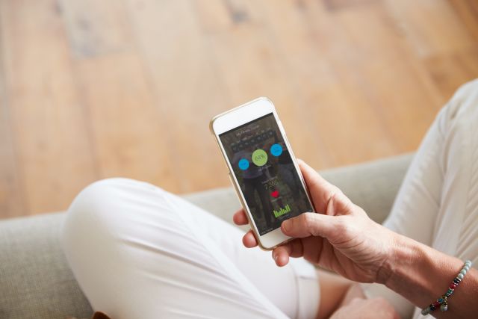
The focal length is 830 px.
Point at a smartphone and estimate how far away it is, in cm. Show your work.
Location: (262, 169)
Endpoints: (241, 106), (284, 240)
Apparent span = √((284 - 241)² + (240 - 106)²) = 141 px
True span ≈ 13.2 cm
Depth = focal length × true span / apparent span = 830 × 13.2 / 141 = 77.7 cm
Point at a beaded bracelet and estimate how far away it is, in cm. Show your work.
Location: (449, 291)
Endpoints: (426, 314), (470, 261)
Apparent span = √((470 - 426)² + (314 - 261)²) = 69 px
True span ≈ 6.1 cm
Depth = focal length × true span / apparent span = 830 × 6.1 / 69 = 73.4 cm
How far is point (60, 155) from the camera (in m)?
1.152
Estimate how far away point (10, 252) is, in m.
0.817
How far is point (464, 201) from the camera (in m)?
0.778
